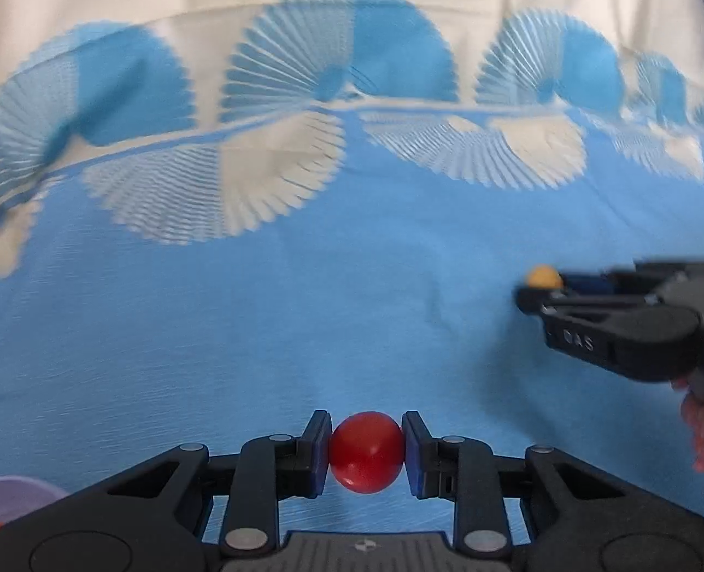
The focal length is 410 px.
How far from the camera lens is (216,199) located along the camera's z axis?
1.017 ft

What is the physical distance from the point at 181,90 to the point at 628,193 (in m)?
0.453

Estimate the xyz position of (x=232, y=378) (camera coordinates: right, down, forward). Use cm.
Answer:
(-6.7, 5.0, 21.5)

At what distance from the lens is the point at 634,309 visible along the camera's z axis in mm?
154

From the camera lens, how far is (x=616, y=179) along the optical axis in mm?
355

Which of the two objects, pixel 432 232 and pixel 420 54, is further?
pixel 420 54

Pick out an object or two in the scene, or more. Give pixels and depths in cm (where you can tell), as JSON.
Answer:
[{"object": "small red tomato", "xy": [367, 457], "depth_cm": 12.1}, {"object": "patterned fabric", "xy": [690, 71]}]

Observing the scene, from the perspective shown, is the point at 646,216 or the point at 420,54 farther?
the point at 420,54

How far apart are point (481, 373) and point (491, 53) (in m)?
0.390

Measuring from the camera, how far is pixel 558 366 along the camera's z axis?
0.703 feet

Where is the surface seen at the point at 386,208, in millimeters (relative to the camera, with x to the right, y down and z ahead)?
(26, -61, 313)

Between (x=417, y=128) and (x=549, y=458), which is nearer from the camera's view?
(x=549, y=458)

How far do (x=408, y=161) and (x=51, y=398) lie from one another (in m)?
0.340

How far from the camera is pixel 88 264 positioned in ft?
0.846

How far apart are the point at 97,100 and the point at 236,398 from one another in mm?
321

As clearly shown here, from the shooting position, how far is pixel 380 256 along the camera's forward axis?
0.277 meters

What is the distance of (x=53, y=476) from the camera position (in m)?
0.166

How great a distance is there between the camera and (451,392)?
207 mm
